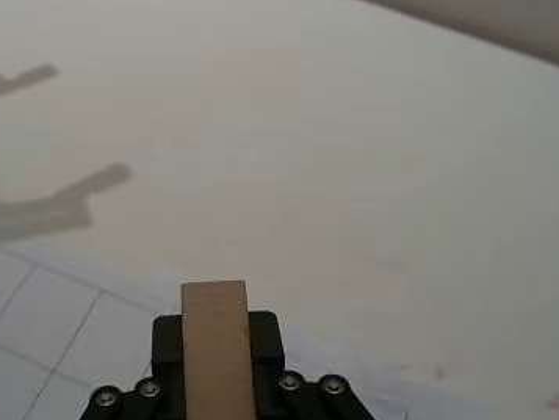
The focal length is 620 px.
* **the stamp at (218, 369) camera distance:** 15.2 cm
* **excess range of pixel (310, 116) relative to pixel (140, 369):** 7.8 cm
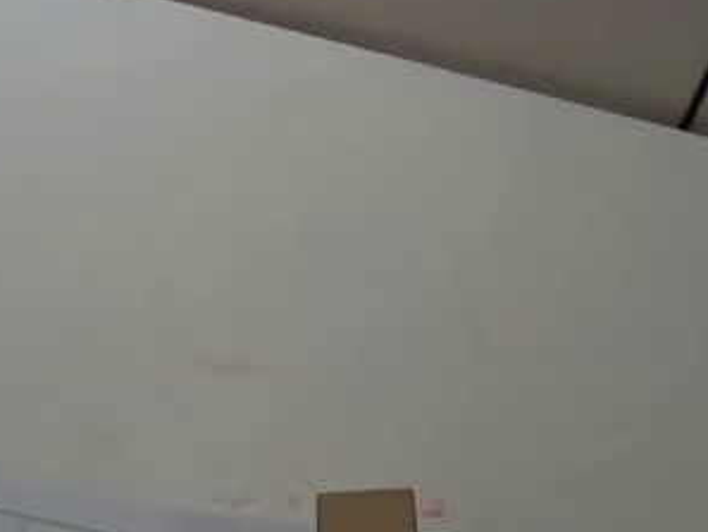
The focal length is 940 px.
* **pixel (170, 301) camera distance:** 32.0 cm
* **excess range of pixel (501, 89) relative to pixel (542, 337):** 7.6 cm
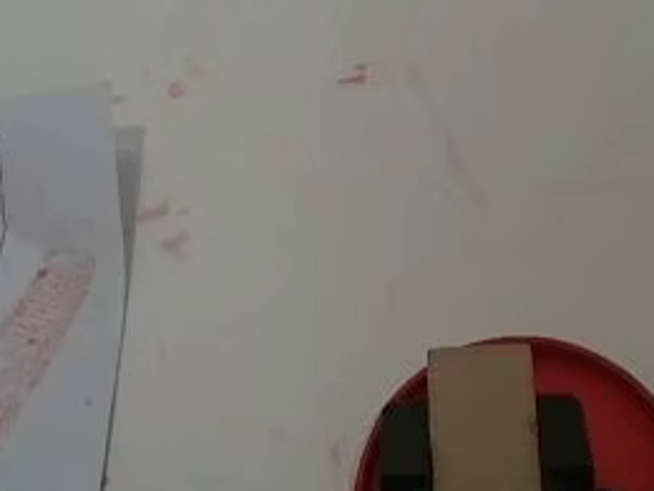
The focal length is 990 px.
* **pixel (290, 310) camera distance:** 22.4 cm
